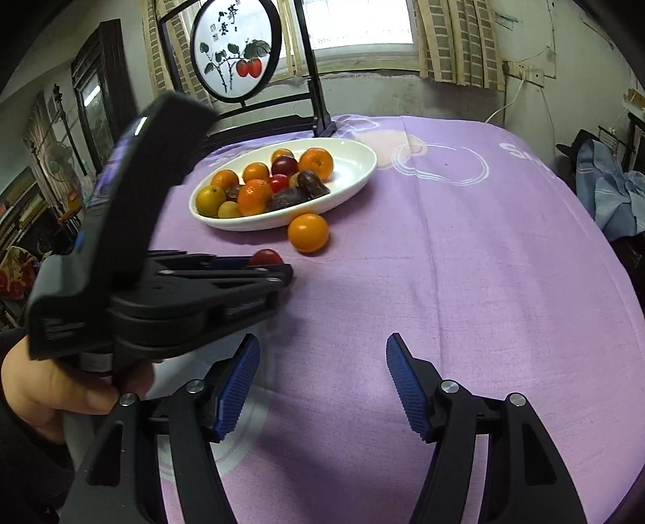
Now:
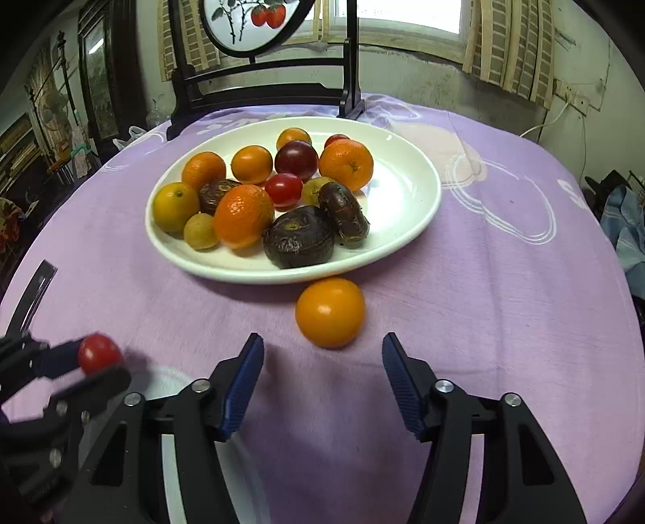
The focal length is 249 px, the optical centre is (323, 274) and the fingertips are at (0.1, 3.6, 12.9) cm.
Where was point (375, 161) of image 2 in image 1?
[335, 159]
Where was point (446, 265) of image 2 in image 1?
[387, 207]
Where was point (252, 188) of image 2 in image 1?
[258, 180]
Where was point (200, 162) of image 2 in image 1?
[222, 175]
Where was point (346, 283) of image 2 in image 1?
[316, 215]
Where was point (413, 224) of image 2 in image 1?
[353, 182]
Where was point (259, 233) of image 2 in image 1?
[265, 204]
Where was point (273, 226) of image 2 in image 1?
[272, 199]
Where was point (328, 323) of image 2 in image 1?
[305, 236]
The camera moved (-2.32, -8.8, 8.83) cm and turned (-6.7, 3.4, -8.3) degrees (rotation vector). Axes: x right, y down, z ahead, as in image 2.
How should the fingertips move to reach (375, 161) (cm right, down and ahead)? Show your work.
In image 1: (335, 159)
Lens distortion: small
With the camera's turn undone = (335, 159) rotated by (6.7, -3.4, 8.3) degrees = (340, 124)
Parallax in y = 124 - 161 = -37 px
Pixels from centre = 124 - 274 = -150 px
Depth = (focal length · move down - pixels from centre · move ahead) / parallax = (249 · (-8.8) - (-150) · 8.83) / (-37) = (-2191.2 - (-1324.5)) / (-37) = -866.7 / (-37) = 23.4 cm
Right of the camera ≈ 5.4 cm
Down from the camera ≈ -11.7 cm
From the fingertips = (right, down, depth) - fingertips = (5.4, -11.7, 23.4) - (0.1, 3.6, 12.9) = (5.3, -15.3, 10.5) cm
Between the fingers? no
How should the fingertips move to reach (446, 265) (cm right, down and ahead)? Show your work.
In image 1: (387, 207)
Lens distortion: small
With the camera's turn undone = (387, 207) rotated by (6.7, -3.4, 8.3) degrees = (385, 185)
Parallax in y = 185 - 265 = -80 px
Pixels from centre = 185 - 274 = -89 px
Depth = (focal length · move down - pixels from centre · move ahead) / parallax = (249 · (-8.8) - (-89) · 8.83) / (-80) = (-2191.2 - (-785.87)) / (-80) = -1405.33 / (-80) = 17.6 cm
Right of the camera ≈ 9.6 cm
Down from the camera ≈ -0.7 cm
From the fingertips = (right, down, depth) - fingertips = (9.6, -0.7, 17.6) - (0.1, 3.6, 12.9) = (9.5, -4.3, 4.7) cm
Between the fingers? no
